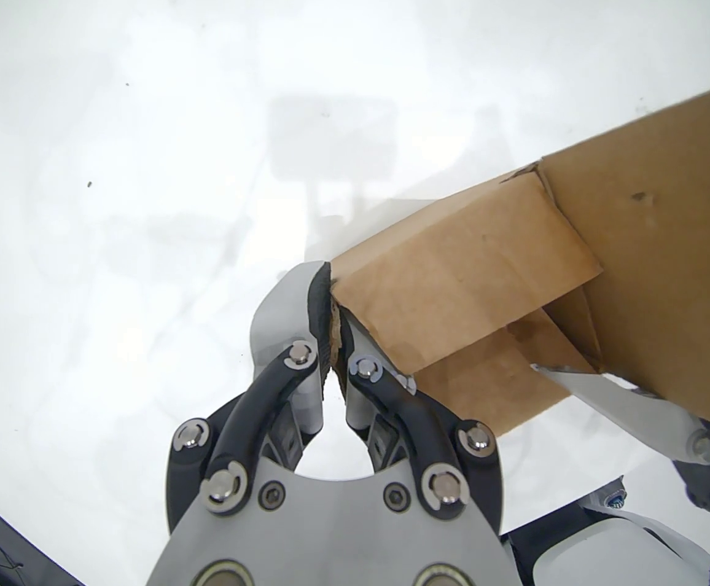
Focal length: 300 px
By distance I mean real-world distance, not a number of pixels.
Input: What is the distance between pixel (231,35) and pixel (261,7), measured point to point? No need to be exact.
Output: About 2 cm.
Input: What's the camera's distance to pixel (231,35)? No need to be exact.
Output: About 14 cm.
Input: distance camera pixel (490,166)
No need to be exact.
Output: About 17 cm.
